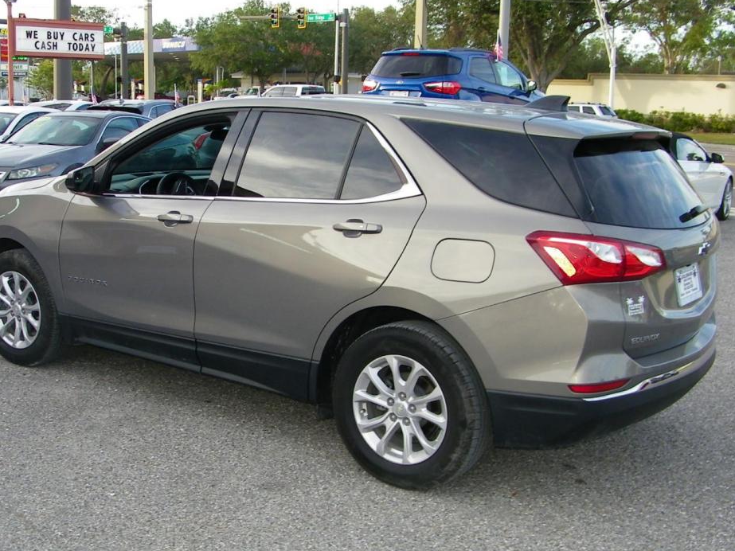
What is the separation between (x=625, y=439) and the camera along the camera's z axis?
5252 mm

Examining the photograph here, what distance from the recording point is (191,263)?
16.6 ft

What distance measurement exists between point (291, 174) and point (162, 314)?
1.08m

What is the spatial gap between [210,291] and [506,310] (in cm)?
165

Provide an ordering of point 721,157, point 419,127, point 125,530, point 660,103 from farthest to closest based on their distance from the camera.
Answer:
point 660,103, point 721,157, point 419,127, point 125,530

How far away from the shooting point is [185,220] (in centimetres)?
511

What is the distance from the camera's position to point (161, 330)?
17.2 feet

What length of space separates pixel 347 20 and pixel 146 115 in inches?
1174

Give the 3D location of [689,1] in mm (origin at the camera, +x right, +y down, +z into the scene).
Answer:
(16455, -14060, 52436)

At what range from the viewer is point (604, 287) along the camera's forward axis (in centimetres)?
402

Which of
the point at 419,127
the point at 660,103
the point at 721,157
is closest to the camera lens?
the point at 419,127

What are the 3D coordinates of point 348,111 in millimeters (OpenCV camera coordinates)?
(-95, -786, 4754)

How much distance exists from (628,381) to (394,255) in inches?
43.9

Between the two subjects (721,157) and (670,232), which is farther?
(721,157)

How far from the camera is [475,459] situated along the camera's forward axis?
4236mm

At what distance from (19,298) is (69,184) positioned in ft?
2.84

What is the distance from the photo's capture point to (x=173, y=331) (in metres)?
5.18

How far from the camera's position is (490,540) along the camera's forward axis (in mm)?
3964

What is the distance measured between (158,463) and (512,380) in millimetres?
1751

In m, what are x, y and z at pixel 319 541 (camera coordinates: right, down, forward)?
(-0.19, 1.06, 3.86)

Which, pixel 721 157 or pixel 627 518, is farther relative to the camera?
pixel 721 157

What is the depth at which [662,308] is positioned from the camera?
167 inches

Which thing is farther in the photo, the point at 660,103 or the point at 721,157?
the point at 660,103
